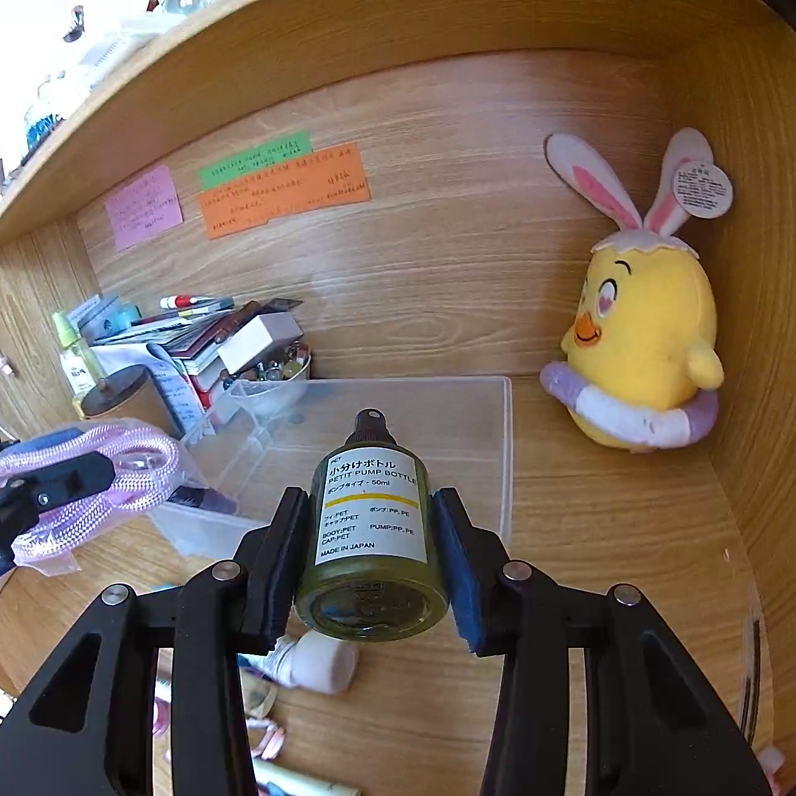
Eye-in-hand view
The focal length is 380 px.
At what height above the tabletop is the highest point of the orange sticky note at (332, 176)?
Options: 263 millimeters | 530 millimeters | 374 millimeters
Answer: 263 millimeters
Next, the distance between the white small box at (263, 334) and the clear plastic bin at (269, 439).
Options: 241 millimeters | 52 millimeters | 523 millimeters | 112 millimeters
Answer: 112 millimeters
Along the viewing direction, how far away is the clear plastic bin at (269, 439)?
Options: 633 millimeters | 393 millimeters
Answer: 393 millimeters
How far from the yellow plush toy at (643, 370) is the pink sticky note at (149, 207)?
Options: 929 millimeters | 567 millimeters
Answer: 567 millimeters
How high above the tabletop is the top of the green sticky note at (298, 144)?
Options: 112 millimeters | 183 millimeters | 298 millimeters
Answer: 298 millimeters
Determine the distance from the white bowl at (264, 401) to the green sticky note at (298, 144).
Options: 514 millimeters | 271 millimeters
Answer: 271 millimeters
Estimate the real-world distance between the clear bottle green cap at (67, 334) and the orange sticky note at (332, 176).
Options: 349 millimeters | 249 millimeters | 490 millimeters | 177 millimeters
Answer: 349 millimeters
